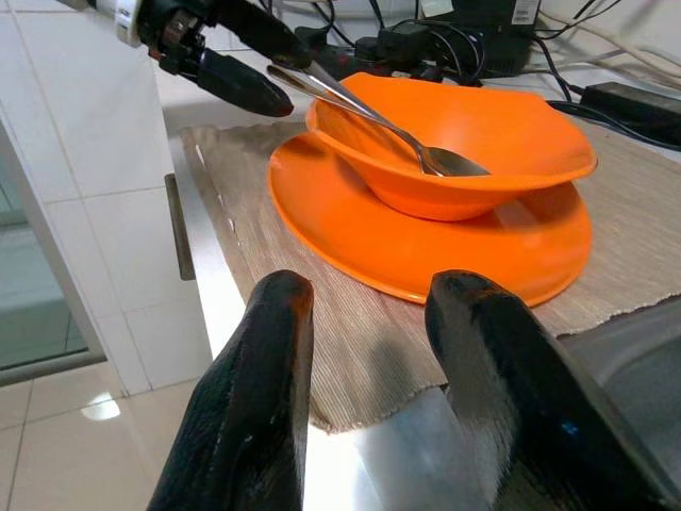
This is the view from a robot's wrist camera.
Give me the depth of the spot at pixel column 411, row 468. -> Its depth is about 5.8 inches.
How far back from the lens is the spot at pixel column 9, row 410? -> Roughly 38.7 inches.
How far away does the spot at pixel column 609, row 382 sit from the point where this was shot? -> Roughly 8.0 inches.
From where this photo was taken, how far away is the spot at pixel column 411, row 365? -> It's roughly 7.1 inches from the lens.
